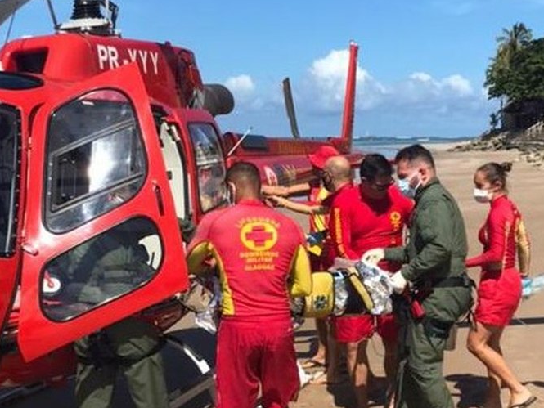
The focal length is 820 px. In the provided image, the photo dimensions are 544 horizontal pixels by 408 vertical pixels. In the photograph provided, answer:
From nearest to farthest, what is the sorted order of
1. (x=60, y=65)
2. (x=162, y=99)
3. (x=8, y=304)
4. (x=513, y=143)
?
(x=8, y=304) → (x=60, y=65) → (x=162, y=99) → (x=513, y=143)

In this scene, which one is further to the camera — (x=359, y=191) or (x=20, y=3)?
(x=20, y=3)

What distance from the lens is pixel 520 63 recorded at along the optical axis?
241 feet

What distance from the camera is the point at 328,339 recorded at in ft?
23.5

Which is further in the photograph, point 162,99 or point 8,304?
point 162,99

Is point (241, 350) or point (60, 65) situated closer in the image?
point (241, 350)

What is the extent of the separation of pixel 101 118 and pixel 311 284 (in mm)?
1442

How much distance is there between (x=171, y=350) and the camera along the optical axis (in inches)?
314

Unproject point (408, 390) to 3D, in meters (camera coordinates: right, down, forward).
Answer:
(0.89, 1.21, 5.35)

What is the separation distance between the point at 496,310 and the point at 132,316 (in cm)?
255

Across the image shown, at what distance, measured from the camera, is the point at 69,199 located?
4.14 m

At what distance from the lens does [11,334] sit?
4043 mm

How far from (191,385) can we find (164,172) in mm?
1611

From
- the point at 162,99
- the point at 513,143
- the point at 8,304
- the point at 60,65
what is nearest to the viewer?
the point at 8,304

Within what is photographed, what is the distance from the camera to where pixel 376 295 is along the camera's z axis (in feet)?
16.3

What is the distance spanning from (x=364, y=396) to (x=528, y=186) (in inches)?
980

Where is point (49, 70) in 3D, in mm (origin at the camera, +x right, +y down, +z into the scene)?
(-1496, -896, 5537)

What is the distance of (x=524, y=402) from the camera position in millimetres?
5491

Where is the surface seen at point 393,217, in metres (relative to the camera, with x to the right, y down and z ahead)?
(0.85, 0.10, 5.74)

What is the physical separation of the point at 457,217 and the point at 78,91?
237cm

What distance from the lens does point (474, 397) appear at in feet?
20.7

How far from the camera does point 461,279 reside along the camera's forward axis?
5.13m

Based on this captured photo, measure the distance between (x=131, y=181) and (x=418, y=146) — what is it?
80.8 inches
